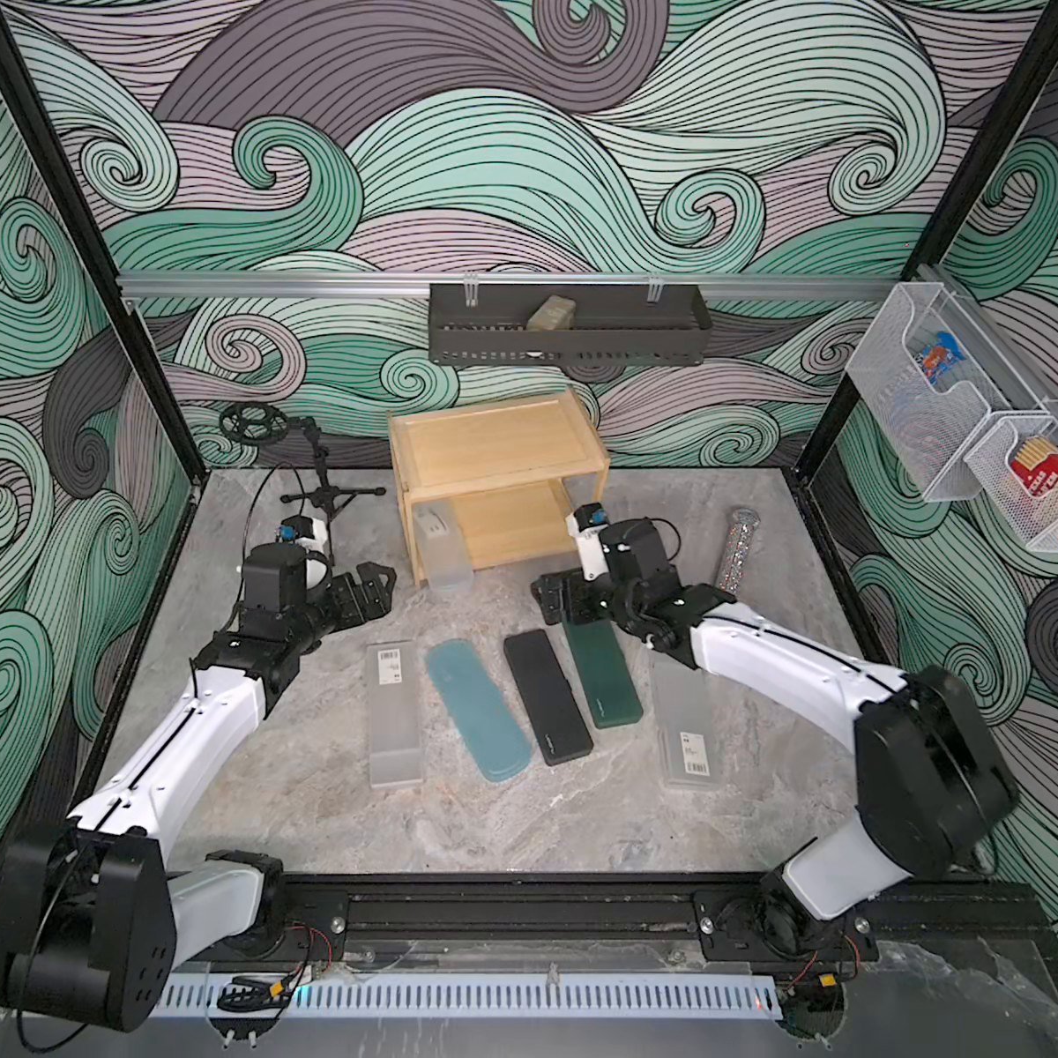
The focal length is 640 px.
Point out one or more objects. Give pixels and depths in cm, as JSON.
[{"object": "black pencil case", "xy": [562, 731], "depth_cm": 88.2}, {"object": "beige block in tray", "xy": [555, 313], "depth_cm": 92.8}, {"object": "blue red packet", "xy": [938, 358], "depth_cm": 85.1}, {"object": "black mini tripod stand", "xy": [249, 422], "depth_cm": 95.7}]
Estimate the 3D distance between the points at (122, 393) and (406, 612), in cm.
57.7
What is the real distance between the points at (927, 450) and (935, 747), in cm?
48.1
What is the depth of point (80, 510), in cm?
92.0
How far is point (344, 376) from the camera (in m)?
1.128
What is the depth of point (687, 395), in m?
1.153
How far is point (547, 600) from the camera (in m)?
0.807
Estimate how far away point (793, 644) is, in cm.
55.5
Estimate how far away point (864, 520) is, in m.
1.101
